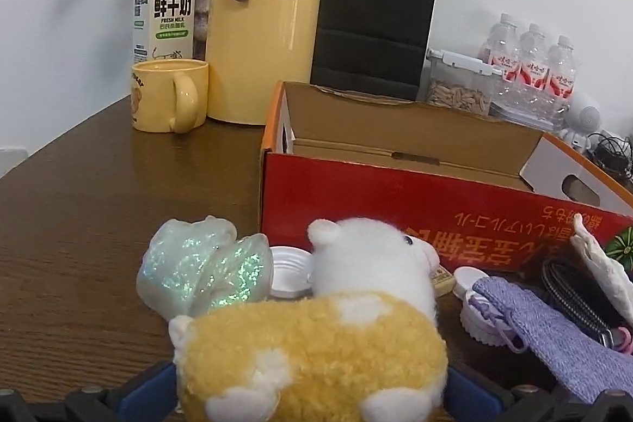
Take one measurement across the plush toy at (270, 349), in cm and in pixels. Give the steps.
Actual span: about 8.8 cm
Opposite edges: (174, 358), (438, 335)
Span in the image = sqrt((438 - 174)^2 + (358 - 335)^2) = 265 px
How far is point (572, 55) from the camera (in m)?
0.573
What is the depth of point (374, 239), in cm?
17.8
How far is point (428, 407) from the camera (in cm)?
12.1
